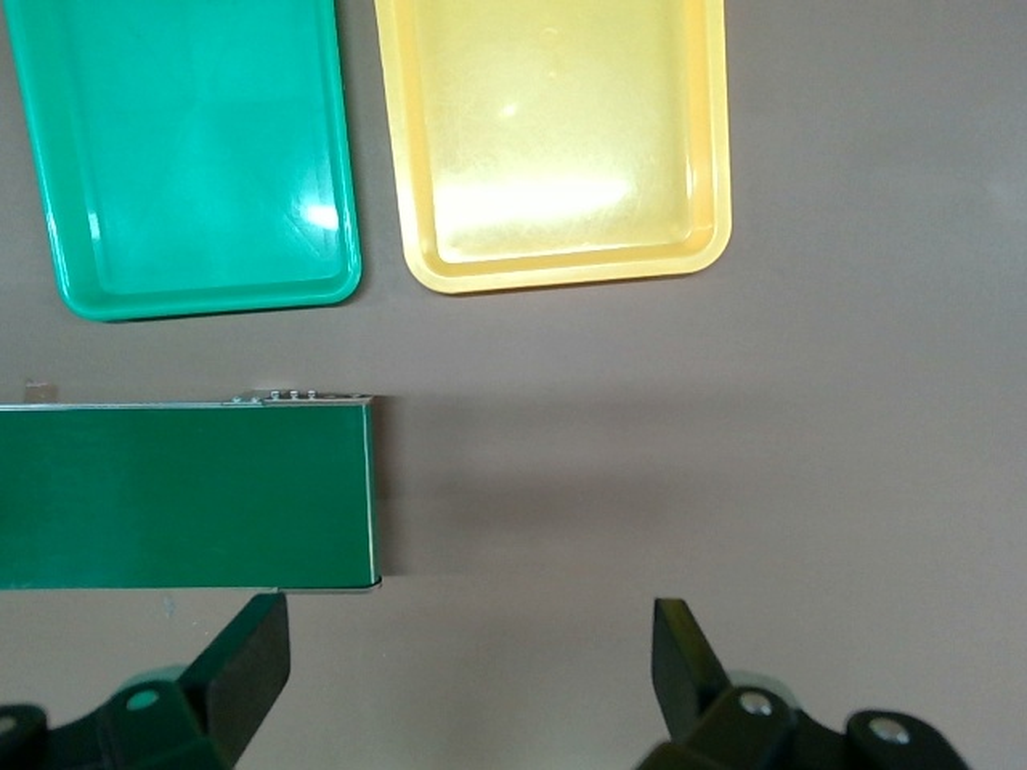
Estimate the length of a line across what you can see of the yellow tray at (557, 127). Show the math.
Actual size ≈ 26.7 cm
Edges: (393, 147), (727, 133)
Size in pixels = √((727 − 393)² + (147 − 133)²) = 334 px
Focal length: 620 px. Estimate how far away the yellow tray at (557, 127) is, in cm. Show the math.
Distance = focal length × actual size ÷ size in pixels = 620 × 26.7 ÷ 334 = 49.6 cm
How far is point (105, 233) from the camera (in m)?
0.524
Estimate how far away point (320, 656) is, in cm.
58.3
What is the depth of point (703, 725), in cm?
10.1
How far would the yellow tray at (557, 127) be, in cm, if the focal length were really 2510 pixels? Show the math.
Distance = focal length × actual size ÷ size in pixels = 2510 × 26.7 ÷ 334 = 200.6 cm
